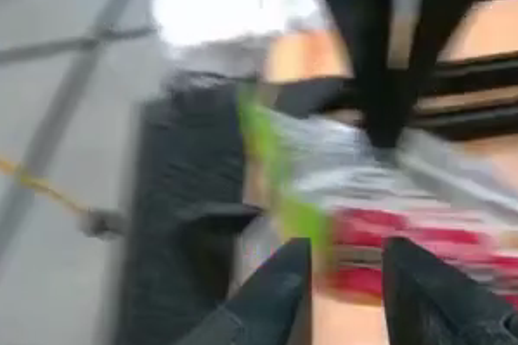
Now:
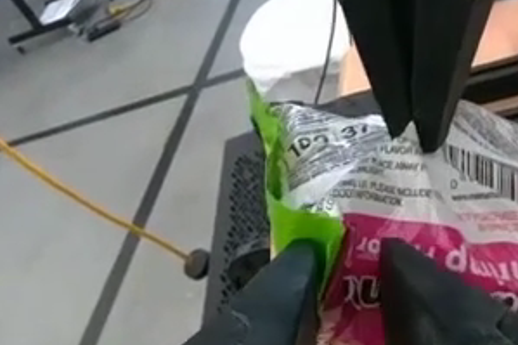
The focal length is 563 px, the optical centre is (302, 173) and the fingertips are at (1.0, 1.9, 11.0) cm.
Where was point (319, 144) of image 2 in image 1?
[306, 149]
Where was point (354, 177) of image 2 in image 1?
[336, 179]
